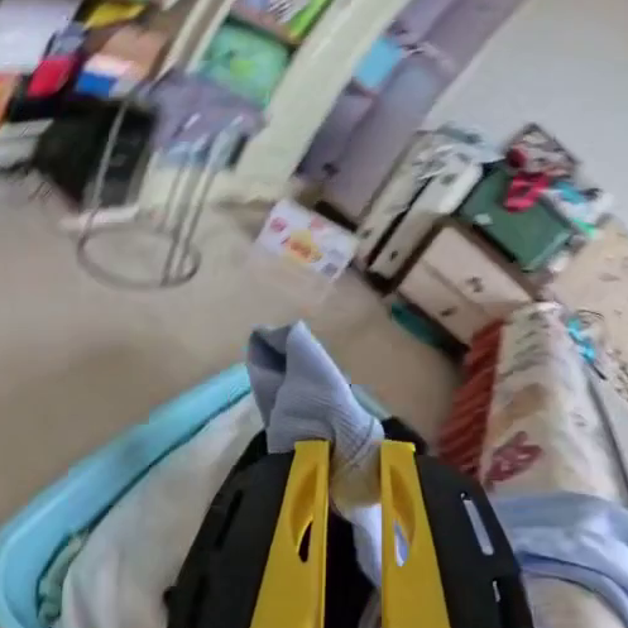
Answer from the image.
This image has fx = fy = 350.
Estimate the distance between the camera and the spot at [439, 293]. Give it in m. 1.60 meters
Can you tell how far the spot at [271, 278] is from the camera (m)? 1.48 meters
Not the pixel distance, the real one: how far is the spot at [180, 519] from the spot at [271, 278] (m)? 1.19 meters
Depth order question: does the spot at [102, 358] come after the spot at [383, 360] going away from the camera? No
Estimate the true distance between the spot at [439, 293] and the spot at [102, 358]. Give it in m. 1.36 meters
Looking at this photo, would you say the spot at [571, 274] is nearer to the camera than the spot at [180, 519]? No
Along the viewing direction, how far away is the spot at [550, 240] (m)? 1.54 meters
